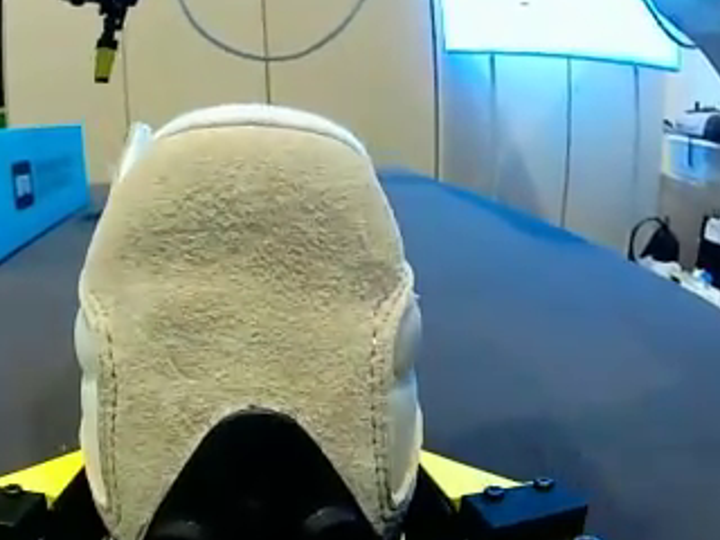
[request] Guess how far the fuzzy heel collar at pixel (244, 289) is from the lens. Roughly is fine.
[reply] It's roughly 0.09 meters from the lens.
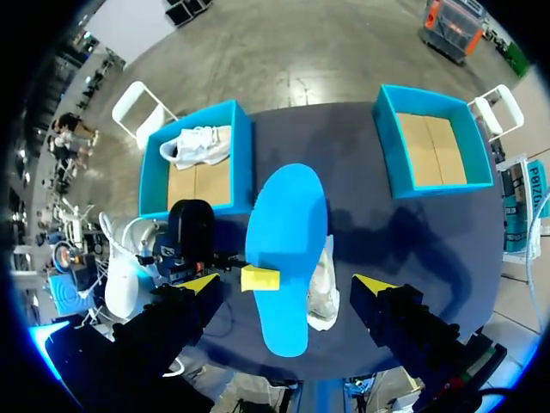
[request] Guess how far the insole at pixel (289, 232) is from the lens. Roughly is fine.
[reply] It's roughly 0.19 meters from the lens.
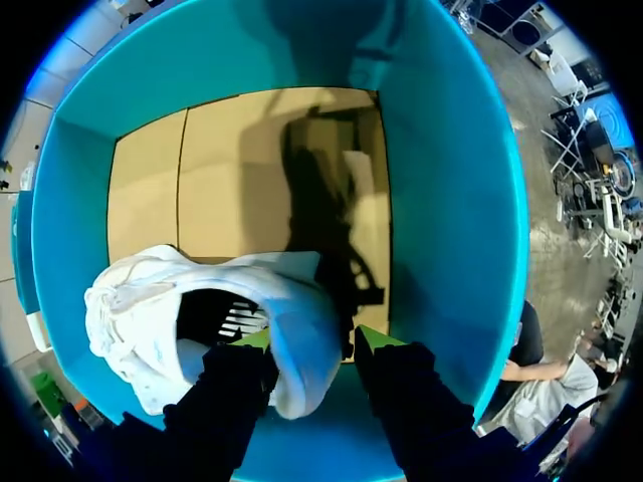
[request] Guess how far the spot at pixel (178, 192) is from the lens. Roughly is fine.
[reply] It's roughly 0.18 meters from the lens.
